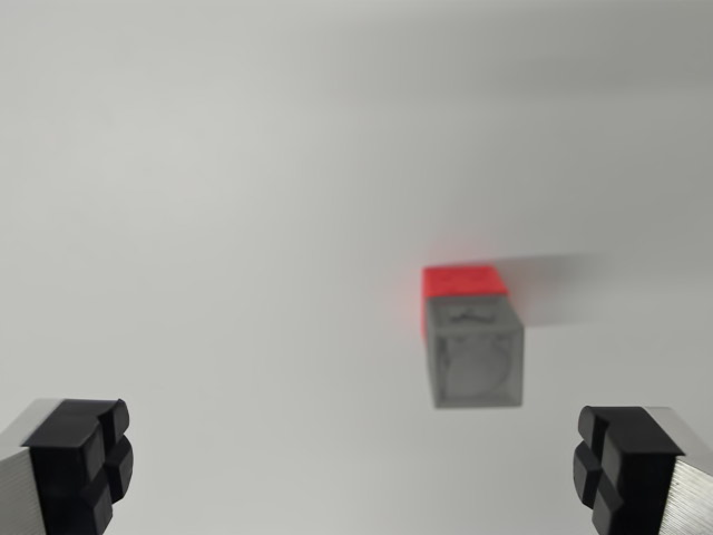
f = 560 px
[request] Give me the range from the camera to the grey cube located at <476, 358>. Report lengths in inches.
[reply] 13.3 inches.
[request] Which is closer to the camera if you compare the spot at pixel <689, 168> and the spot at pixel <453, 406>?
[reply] The spot at pixel <453, 406>.
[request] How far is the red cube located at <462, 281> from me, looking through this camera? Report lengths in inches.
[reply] 16.0 inches.
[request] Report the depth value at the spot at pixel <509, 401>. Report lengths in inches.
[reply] 13.6 inches.
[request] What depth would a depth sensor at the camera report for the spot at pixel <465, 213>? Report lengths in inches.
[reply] 16.4 inches.
